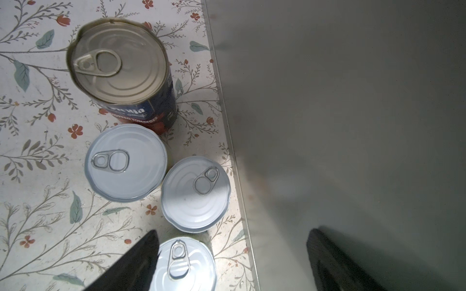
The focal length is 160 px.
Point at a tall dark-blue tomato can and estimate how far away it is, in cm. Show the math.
Pixel: (120, 73)
Edge pixels: (103, 106), (156, 37)
Span in pixels = √((156 − 103)² + (106 − 37)²) = 87 px
True span ≈ 7.3 cm
Depth = focal length × true span / span in pixels = 160 × 7.3 / 87 = 13.4 cm
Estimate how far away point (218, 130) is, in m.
0.257
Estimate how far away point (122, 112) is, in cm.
15.1
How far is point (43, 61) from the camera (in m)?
0.215
